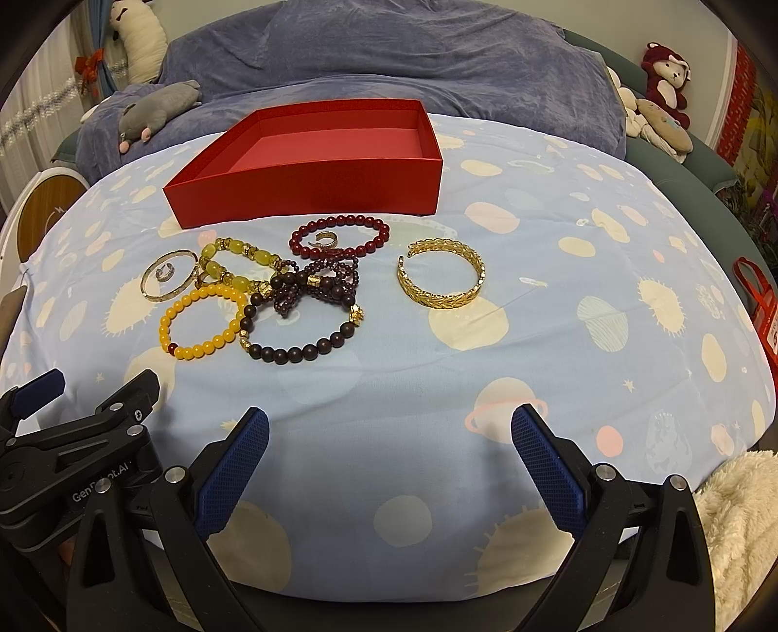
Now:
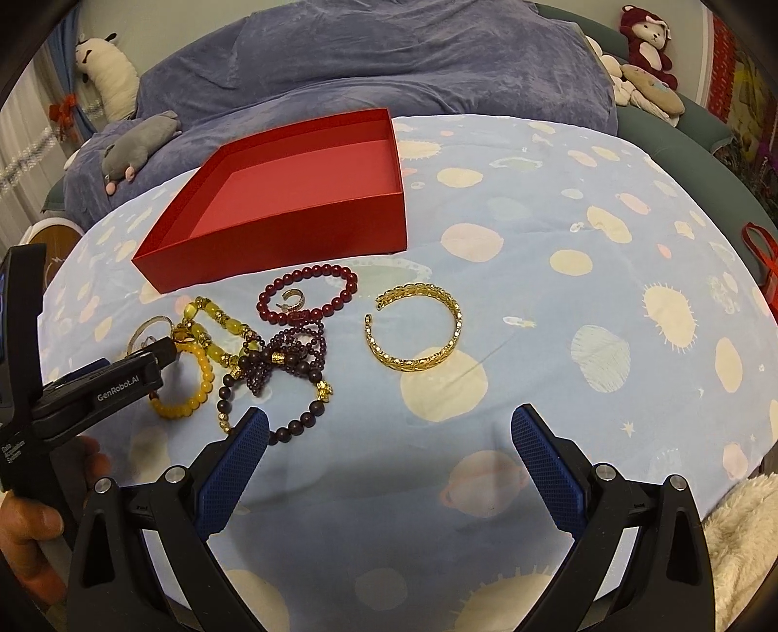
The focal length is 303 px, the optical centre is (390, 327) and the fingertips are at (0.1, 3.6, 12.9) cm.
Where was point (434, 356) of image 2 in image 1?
[461, 295]
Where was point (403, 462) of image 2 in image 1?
[431, 384]
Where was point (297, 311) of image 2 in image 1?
[330, 249]
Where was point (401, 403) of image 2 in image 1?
[429, 333]
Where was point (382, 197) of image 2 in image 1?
[422, 160]
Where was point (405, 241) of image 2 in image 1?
[435, 207]
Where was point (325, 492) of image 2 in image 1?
[351, 409]
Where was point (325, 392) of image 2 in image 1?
[357, 315]
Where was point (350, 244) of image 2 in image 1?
[383, 202]
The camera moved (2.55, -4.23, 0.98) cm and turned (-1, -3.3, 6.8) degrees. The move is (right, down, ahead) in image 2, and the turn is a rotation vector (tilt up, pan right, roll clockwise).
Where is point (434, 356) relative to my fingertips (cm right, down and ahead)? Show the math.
Same point in image 1: (461, 295)
Lens distortion: small
With the camera's turn undone = (461, 295) rotated by (1, 3.3, -6.8) degrees = (475, 280)
Shift in y = 280 - 356 = -76 px
Pixels from centre = 280 - 327 = -47 px
Depth = (focal length · move down - pixels from centre · move ahead) / shift = (303 · (-4.23) - (-47) · 0.98) / (-76) = (-1281.69 - (-46.06)) / (-76) = -1235.63 / (-76) = 16.3 cm
Right of the camera = (x - centre x) · depth / focal length = (434 - 390) · 16.3 / 303 = 2.4 cm
Down from the camera = (y - centre y) · depth / focal length = (356 - 327) · 16.3 / 303 = 1.6 cm
From the fingertips = (right, down, depth) - fingertips = (2.4, 1.6, 16.3) - (0.1, 3.6, 12.9) = (2.3, -2.0, 3.4) cm
Would closing now pinch that exact spot? no
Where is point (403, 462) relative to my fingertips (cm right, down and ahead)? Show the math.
Same point in image 1: (431, 384)
Lens distortion: too large to triangulate
Estimated depth ≈ 13.6 cm
Right of the camera ≈ 0.6 cm
Down from the camera ≈ 6.5 cm
From the fingertips = (right, down, depth) - fingertips = (0.6, 6.5, 13.6) - (0.1, 3.6, 12.9) = (0.5, 2.9, 0.7) cm
Would closing now pinch that exact spot? no
